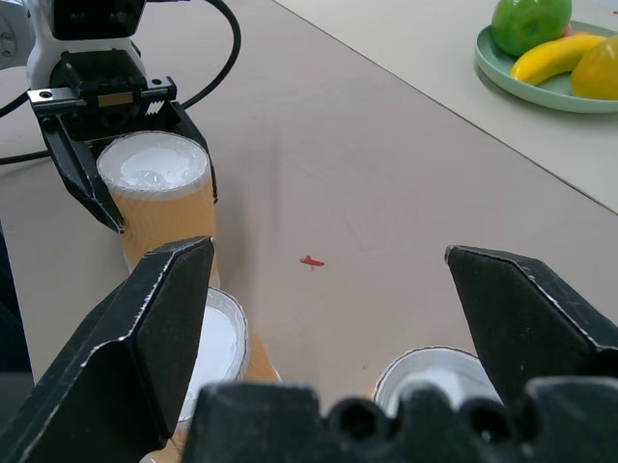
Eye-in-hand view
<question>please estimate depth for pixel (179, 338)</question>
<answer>73 millimeters.</answer>
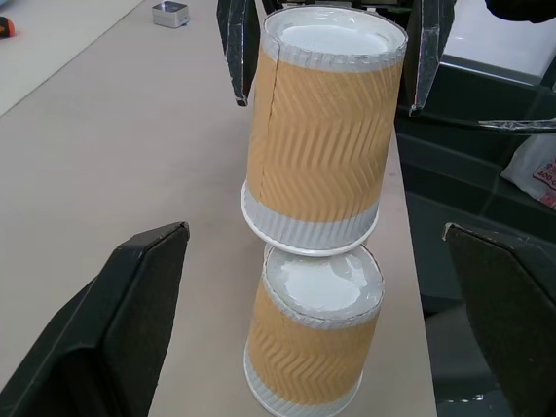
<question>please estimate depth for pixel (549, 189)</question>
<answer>988 millimeters.</answer>
